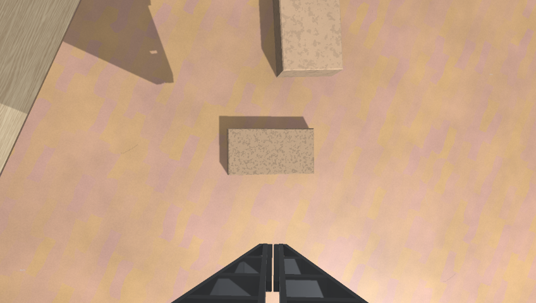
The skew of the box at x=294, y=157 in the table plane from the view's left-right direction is 0°.
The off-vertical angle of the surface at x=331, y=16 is 90°.
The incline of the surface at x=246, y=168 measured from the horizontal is 0°.
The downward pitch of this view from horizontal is 81°.
